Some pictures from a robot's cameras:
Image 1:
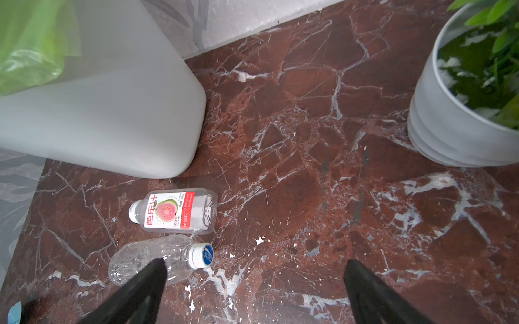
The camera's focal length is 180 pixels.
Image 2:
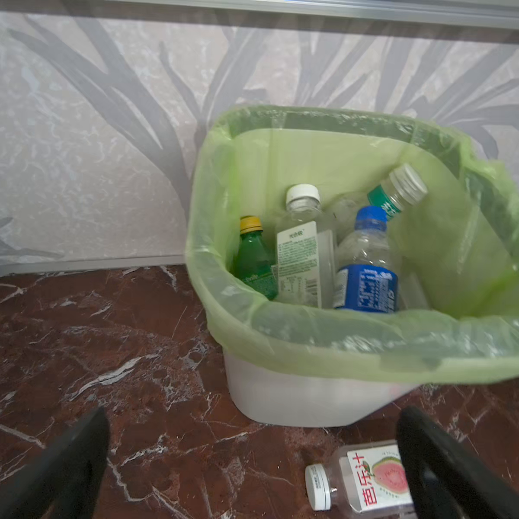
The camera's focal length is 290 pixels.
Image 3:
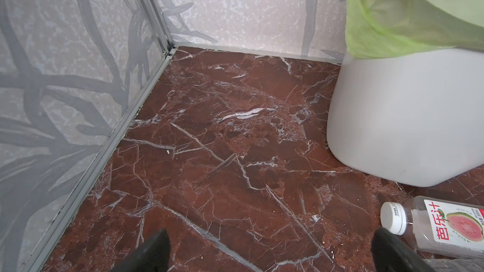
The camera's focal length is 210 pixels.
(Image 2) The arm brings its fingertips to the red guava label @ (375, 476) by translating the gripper 0.139 m right, 0.265 m down and 0.128 m forward.
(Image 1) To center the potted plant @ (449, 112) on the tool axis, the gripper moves 0.157 m right and 0.056 m up.
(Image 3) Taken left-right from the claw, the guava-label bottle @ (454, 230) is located 0.244 m right.
